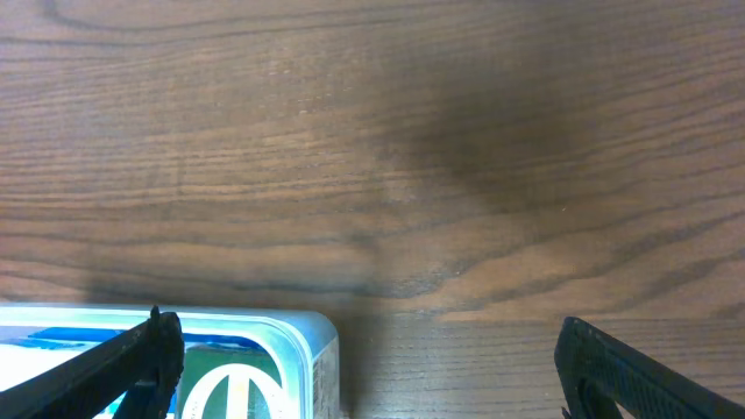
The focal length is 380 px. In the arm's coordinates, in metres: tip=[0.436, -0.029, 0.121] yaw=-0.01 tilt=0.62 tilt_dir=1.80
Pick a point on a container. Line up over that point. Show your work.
Container: pixel (52, 329)
Going straight down, the gripper lands at: (406, 305)
Offset right in the picture: about -0.198 m
Offset up in the picture: about -0.015 m
Picture right, in the arm's axes = (cos(yaw), sin(yaw)) = (cos(-0.01), sin(-0.01)) = (1.000, -0.010)
Picture up, in the arm's axes = (-sin(yaw), cos(yaw)) = (0.010, 1.000)
Move = offset right * picture right + offset up * picture up = -0.198 * (1.000, -0.010) + (-0.015) * (0.010, 1.000) = (-0.198, -0.013) m
Target = tip + move = (0.436, -0.029) + (-0.198, -0.013) = (0.238, -0.042) m
Length of the move = sqrt((-0.198)^2 + (-0.013)^2) = 0.198 m
Lined up before moving (within 0.02 m)? 0.198 >= 0.02, so no
